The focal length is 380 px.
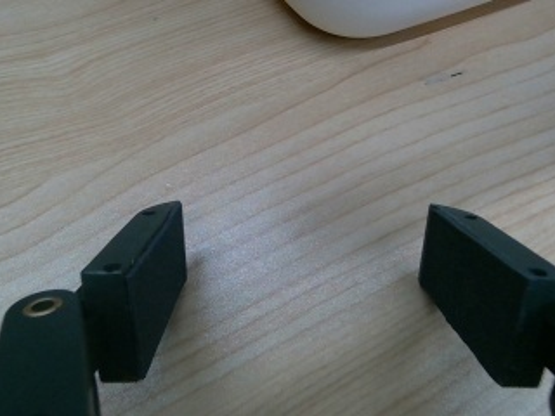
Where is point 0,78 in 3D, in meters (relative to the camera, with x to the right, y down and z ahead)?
(-0.108, -0.050, 0.142)

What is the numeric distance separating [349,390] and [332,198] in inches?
2.19

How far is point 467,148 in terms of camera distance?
0.132 metres

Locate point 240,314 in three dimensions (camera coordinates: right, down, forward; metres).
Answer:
(-0.010, 0.029, 0.102)

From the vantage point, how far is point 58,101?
13.7 centimetres

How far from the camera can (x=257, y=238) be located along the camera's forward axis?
114 mm

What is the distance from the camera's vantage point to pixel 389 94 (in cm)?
14.4

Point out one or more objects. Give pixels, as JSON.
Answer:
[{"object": "white bin", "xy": [385, 16]}]

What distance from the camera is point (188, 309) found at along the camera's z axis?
0.337ft

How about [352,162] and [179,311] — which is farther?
[352,162]

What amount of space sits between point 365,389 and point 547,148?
10.5 cm

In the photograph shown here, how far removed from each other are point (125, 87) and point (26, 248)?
69 mm

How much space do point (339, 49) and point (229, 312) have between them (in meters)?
0.114

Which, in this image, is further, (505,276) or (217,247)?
(217,247)

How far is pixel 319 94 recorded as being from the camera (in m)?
0.143

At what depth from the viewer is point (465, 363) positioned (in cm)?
9.8

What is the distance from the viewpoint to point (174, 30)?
158 mm

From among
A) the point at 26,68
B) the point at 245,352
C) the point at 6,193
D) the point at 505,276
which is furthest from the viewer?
the point at 26,68
